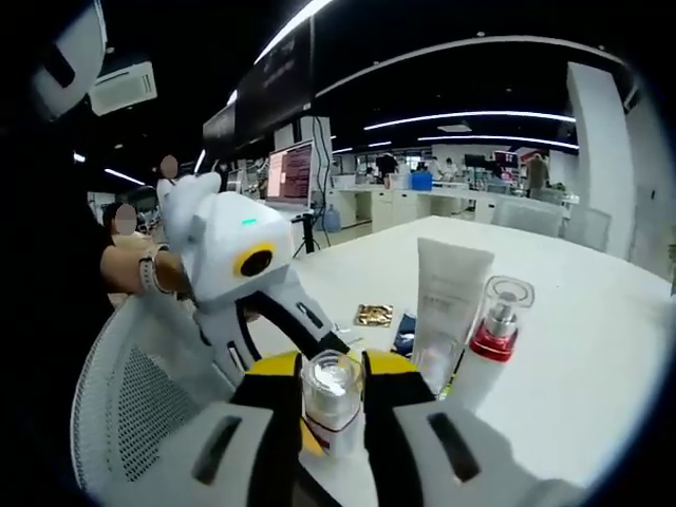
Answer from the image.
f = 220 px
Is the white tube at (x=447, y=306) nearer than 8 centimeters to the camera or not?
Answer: no
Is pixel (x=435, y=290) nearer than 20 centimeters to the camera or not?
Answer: yes
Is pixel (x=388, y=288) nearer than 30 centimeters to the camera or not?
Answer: no
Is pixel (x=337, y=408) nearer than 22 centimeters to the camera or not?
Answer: yes
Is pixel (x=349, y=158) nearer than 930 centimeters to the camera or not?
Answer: yes
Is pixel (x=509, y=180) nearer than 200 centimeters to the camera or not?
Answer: no
